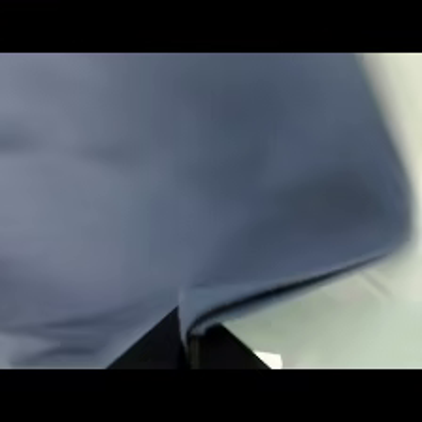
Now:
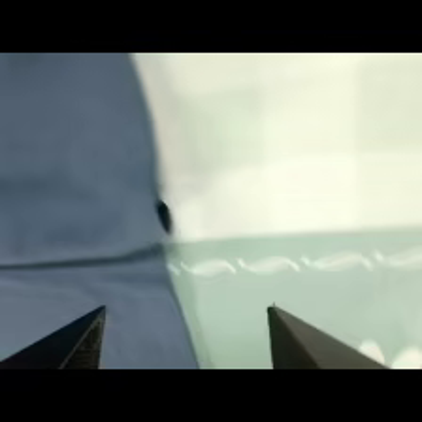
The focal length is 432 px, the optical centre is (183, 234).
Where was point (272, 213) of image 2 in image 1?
out of view
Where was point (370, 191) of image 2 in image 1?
out of view
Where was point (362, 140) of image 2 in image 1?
out of view
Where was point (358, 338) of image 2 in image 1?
out of view
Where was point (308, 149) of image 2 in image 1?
out of view
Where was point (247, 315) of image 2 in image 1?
out of view
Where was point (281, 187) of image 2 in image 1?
out of view
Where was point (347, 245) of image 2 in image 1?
out of view
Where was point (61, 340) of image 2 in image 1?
on the gripper
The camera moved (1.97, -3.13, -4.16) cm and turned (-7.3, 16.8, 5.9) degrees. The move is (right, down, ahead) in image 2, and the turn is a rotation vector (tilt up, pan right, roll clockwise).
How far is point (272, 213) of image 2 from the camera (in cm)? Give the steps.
Same point in image 1: out of view, so can't triangulate
Estimated depth ≈ 23.5 cm
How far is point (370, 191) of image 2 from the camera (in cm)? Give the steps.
Same point in image 1: out of view, so can't triangulate
Estimated depth ≈ 21.1 cm
